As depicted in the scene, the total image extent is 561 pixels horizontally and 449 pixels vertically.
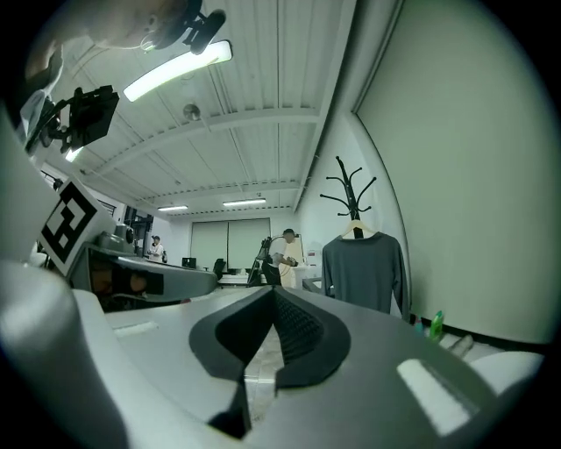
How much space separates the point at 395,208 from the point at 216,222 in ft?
16.688

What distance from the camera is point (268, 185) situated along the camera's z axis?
3335mm

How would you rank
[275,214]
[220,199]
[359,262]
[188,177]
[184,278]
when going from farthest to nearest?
[275,214] → [220,199] → [188,177] → [359,262] → [184,278]

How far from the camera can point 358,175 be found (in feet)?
3.783

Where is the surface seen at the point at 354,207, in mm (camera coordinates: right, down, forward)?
(500, -96, 819)

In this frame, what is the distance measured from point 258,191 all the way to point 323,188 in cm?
178.7

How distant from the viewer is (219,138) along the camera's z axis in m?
1.845

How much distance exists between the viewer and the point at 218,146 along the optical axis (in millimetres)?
2010

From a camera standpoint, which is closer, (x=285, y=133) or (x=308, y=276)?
(x=285, y=133)

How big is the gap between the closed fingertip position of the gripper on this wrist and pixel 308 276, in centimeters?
239.4

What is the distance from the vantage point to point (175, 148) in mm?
1807

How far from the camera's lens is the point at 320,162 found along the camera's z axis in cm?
216.0

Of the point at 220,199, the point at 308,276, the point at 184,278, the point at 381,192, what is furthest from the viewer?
the point at 220,199

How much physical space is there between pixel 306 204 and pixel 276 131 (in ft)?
6.679

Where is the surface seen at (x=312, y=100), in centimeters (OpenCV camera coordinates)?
(42.3, -159.1, 134.8)

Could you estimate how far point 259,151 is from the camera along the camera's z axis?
2.242 metres

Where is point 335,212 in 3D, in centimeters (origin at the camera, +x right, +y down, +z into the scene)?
(78.9, -13.0, 181.1)

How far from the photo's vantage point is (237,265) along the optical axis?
14.469 feet

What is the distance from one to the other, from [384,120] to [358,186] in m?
0.676

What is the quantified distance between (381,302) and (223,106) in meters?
2.449

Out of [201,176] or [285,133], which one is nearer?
[285,133]

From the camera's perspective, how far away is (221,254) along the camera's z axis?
14.615 feet

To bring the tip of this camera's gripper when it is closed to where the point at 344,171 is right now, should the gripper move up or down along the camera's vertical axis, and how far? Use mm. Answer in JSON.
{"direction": "up", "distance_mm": 418}

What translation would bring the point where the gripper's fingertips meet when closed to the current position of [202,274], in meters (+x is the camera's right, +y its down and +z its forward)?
(-0.067, -0.002, 0.005)

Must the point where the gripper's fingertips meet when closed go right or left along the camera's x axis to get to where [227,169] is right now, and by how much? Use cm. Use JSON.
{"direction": "left", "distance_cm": 113.4}

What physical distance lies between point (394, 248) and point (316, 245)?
182.5 centimetres

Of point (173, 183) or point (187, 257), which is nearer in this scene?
point (173, 183)
